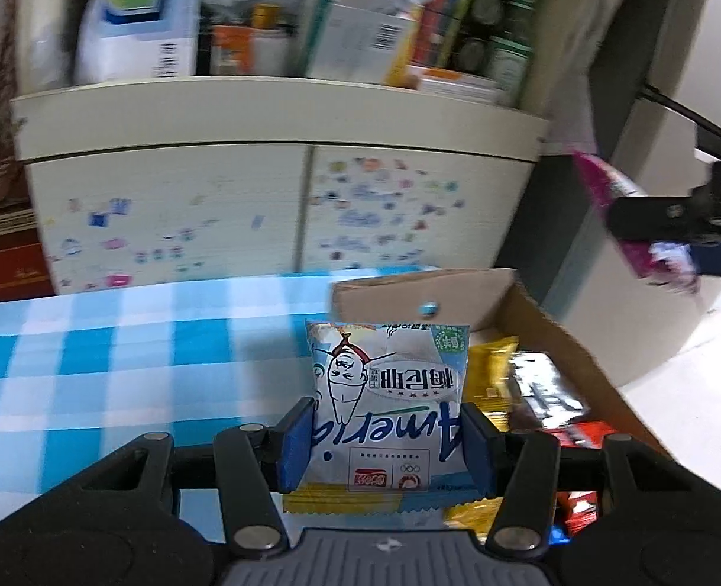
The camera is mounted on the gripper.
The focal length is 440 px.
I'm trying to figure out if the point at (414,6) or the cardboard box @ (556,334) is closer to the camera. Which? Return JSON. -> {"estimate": "point at (414,6)"}
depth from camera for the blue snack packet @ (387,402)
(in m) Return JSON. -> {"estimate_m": 0.137}
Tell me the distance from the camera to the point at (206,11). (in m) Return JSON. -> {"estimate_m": 0.330}
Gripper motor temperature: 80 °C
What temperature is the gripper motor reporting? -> The gripper motor is reporting 80 °C.
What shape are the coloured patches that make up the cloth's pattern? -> Squares
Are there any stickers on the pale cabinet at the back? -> Yes, the cabinet fronts are dotted with small colourful stickers.
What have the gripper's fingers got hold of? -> A small printed snack packet
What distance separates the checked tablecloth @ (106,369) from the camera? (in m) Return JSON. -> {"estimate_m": 0.321}
